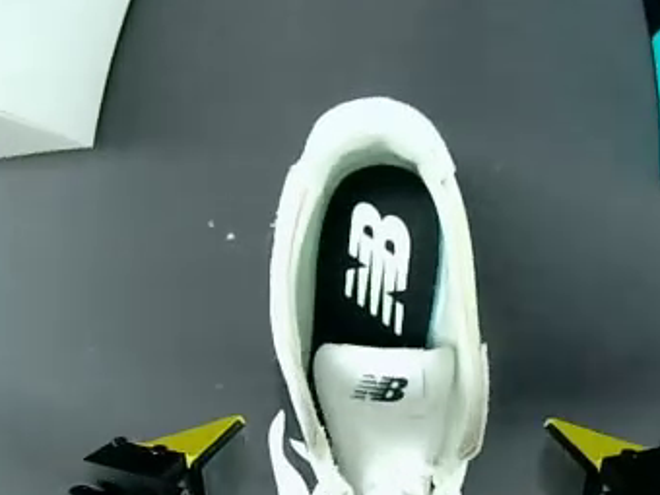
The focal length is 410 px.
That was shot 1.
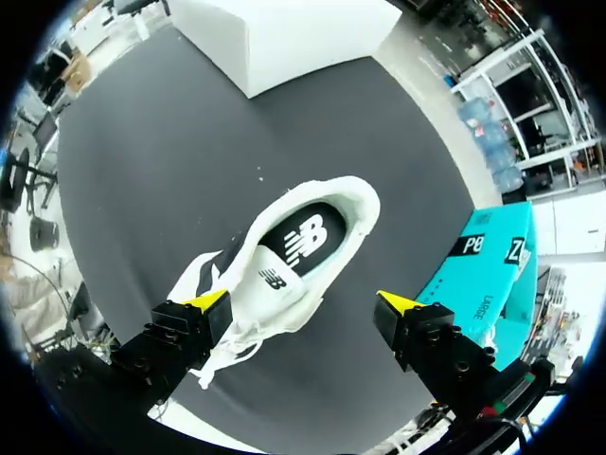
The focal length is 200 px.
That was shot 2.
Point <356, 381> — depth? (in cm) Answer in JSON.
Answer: {"value_cm": 24.7}
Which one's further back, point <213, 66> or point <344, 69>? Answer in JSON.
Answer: {"value": "point <344, 69>"}
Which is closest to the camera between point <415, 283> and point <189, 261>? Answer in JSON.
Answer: {"value": "point <189, 261>"}
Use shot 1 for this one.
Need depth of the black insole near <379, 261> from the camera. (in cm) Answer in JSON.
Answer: {"value_cm": 18.7}
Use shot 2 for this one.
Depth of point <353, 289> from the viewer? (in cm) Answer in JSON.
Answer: {"value_cm": 25.6}
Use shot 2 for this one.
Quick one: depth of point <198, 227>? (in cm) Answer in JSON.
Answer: {"value_cm": 22.0}
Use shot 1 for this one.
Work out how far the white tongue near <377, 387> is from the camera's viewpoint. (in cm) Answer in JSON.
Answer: {"value_cm": 14.5}
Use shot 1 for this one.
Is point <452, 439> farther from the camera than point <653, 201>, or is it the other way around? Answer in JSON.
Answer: {"value": "point <653, 201>"}
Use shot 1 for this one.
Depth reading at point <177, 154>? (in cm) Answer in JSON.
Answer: {"value_cm": 24.6}
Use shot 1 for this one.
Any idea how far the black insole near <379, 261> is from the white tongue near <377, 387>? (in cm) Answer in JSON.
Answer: {"value_cm": 6.2}
